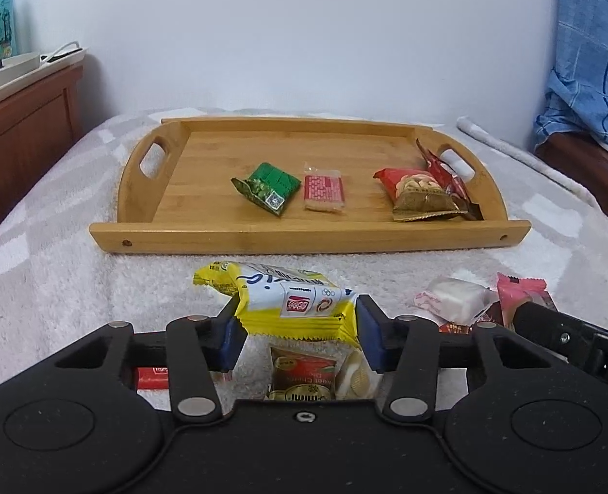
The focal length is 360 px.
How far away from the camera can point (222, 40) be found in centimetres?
56.1

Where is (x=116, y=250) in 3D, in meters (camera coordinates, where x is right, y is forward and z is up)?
(-0.149, 0.261, -0.005)

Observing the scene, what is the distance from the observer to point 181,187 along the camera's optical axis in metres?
0.34

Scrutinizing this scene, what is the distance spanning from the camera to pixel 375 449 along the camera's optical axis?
0.05 m

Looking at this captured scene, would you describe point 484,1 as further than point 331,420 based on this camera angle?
Yes

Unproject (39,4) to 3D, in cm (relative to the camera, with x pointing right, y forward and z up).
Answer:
(-53.2, 44.9, 46.3)

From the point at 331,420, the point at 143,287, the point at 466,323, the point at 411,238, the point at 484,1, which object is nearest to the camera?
the point at 331,420

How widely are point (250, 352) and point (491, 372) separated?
168mm

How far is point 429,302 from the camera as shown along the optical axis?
23.7 cm

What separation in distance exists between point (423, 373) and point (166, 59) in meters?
0.68

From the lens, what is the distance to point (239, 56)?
1.911 feet

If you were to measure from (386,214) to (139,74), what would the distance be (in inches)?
21.78

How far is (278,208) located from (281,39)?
0.43m

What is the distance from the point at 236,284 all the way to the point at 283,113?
529mm

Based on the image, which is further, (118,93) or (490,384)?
(118,93)

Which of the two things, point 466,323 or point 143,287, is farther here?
point 143,287

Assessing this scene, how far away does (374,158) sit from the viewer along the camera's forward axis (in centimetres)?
41.7

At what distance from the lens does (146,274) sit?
10.10 inches

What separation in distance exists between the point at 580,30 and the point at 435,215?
63.1 cm

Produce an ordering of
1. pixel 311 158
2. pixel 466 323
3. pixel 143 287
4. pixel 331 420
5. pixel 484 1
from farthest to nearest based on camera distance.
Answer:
pixel 484 1 → pixel 311 158 → pixel 143 287 → pixel 466 323 → pixel 331 420

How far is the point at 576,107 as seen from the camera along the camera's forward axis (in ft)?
1.76

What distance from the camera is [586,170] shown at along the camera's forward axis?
51.4cm

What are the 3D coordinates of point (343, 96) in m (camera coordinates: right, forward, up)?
(0.076, 0.646, 0.285)
